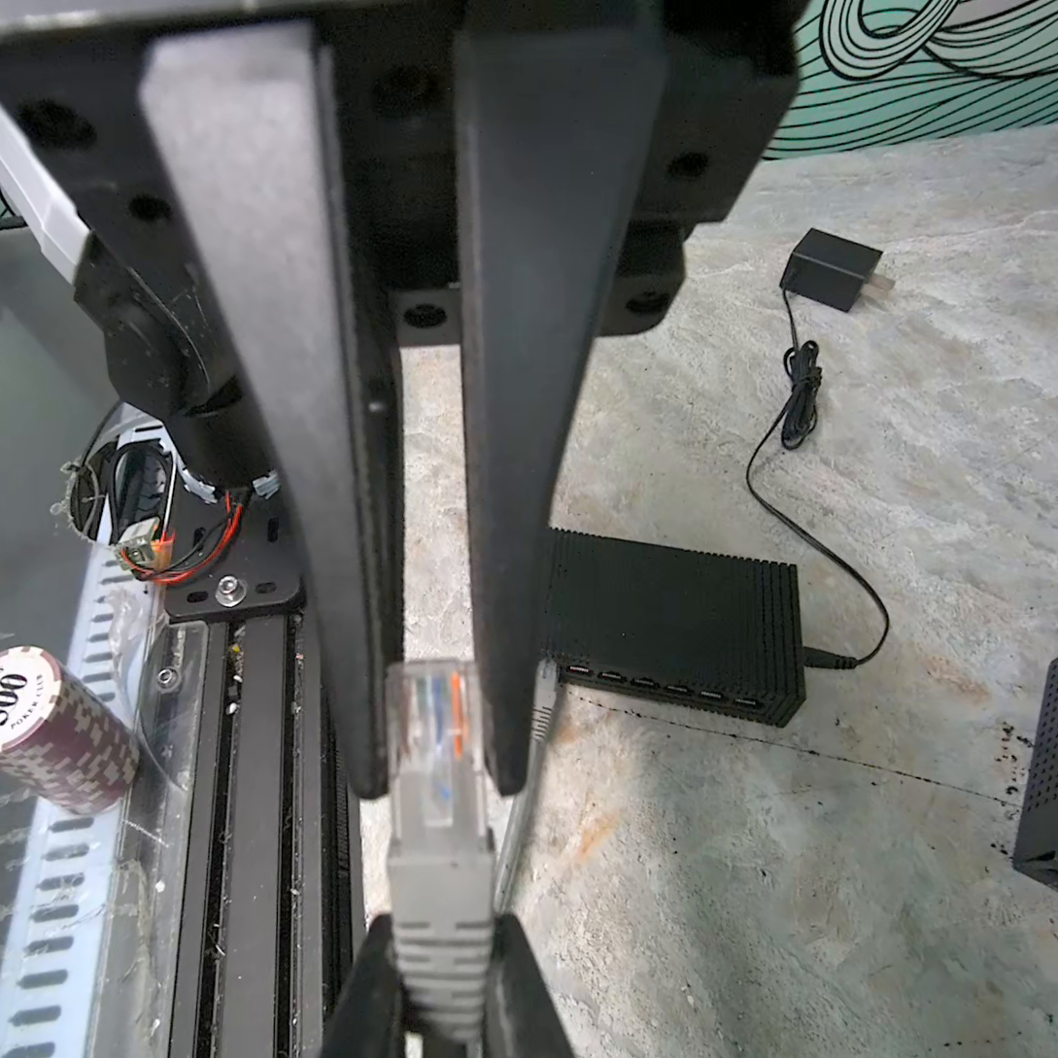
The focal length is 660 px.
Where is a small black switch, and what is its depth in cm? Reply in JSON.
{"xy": [673, 615], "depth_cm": 29.7}
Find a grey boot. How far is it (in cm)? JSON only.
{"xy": [440, 909], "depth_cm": 7.7}
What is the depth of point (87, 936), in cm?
26.1
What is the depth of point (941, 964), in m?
0.243
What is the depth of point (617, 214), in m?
0.067
